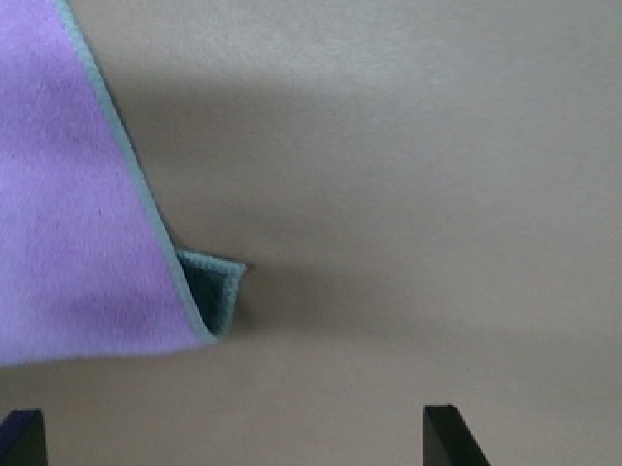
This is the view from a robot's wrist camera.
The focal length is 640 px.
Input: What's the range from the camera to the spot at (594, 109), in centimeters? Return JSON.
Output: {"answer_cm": 27.2}
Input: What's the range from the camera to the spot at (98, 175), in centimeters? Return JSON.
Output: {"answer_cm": 25.8}
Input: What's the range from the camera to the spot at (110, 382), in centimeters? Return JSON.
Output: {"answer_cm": 28.2}
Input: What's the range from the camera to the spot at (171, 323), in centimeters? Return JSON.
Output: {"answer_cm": 26.9}
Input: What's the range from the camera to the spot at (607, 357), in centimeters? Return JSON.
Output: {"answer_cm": 29.8}
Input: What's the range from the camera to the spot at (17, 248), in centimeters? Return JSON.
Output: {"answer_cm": 25.8}
